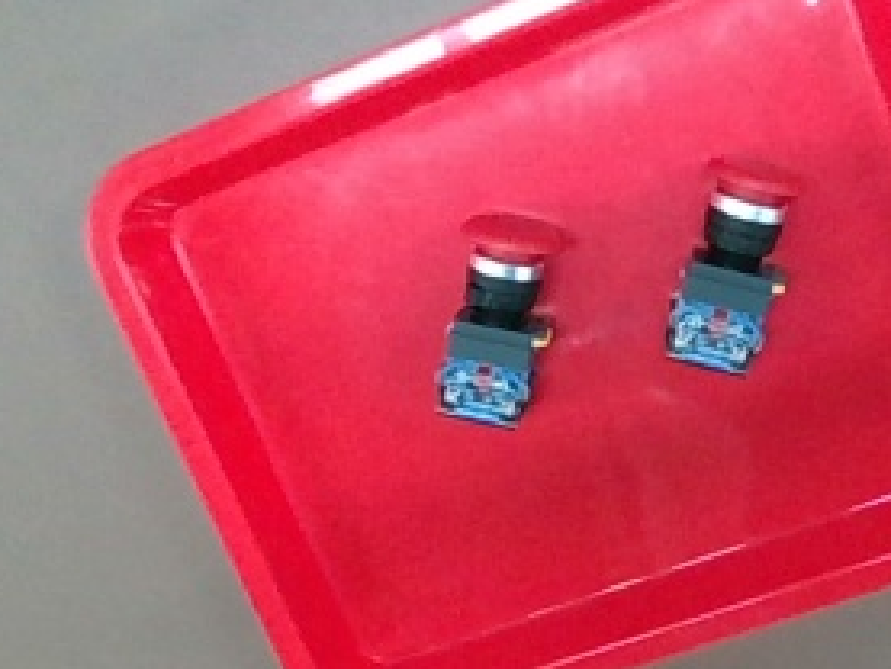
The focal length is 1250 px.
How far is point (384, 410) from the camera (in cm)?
52.0
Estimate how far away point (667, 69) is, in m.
0.477
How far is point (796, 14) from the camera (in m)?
0.468
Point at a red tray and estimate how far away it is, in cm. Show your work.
Location: (287, 181)
Opposite edges: (471, 17), (726, 636)
Size in the image = sqrt((726 - 471)^2 + (636 - 17)^2) = 669 px
Real size: about 26.0 cm
Depth = focal length * real size / size in the image = 1250 * 26.0 / 669 = 48.6 cm
